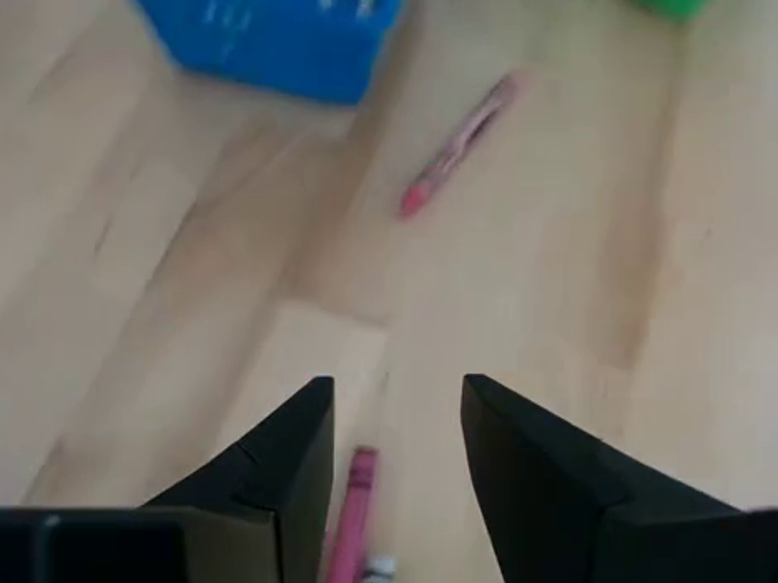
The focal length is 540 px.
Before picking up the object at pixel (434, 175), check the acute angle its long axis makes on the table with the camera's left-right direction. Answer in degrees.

About 55°.

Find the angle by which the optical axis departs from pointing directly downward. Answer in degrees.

About 25°.

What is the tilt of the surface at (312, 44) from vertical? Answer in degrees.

About 10°.

